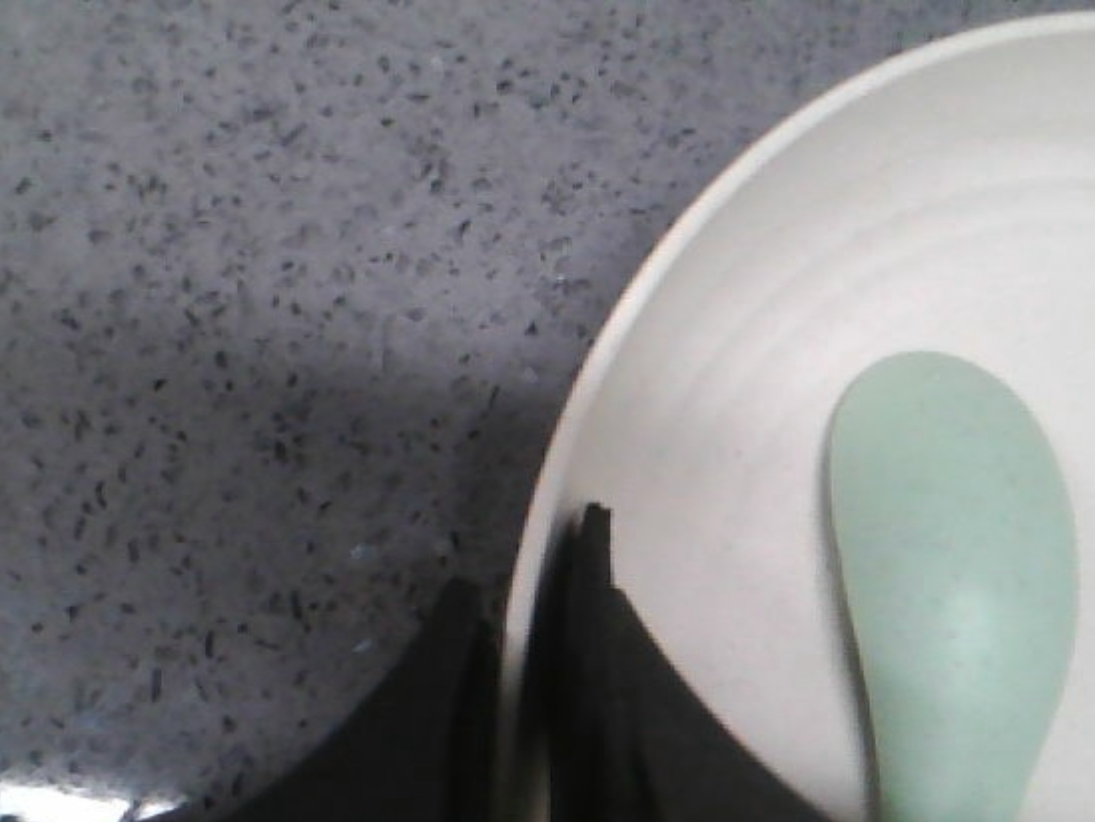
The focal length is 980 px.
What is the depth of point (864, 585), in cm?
15.5
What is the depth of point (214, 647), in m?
0.134
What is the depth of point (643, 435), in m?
0.145
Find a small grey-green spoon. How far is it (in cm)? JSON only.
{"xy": [946, 483], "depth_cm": 15.8}
